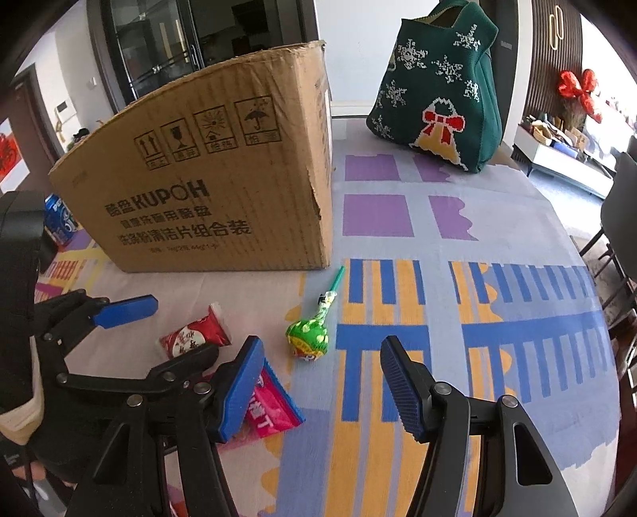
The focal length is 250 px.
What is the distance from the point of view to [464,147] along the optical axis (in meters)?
0.210

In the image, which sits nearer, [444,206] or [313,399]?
[313,399]

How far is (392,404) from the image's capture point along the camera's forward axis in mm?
123

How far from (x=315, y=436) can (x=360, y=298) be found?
0.312 ft

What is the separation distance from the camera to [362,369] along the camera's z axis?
0.138m

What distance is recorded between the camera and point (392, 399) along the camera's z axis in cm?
12.5

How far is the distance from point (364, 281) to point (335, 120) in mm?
351

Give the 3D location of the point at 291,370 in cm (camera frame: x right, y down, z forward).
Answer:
(-1.9, 5.9, 14.2)

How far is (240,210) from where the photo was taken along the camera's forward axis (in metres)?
0.131

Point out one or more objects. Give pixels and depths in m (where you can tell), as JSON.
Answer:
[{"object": "pink snack packet", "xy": [271, 414], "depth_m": 0.116}, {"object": "cardboard box", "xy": [223, 191], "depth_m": 0.120}, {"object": "blue can", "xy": [60, 219]}]

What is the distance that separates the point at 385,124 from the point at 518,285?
245mm

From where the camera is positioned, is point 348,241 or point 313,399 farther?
point 348,241

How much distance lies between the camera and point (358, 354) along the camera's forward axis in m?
0.144

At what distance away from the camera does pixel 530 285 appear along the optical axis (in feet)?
0.498

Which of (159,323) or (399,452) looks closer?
(399,452)

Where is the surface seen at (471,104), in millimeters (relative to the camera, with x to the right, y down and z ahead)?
(158, -180, 177)

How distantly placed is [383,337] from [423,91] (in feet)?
0.831

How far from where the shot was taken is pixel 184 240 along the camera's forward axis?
157mm
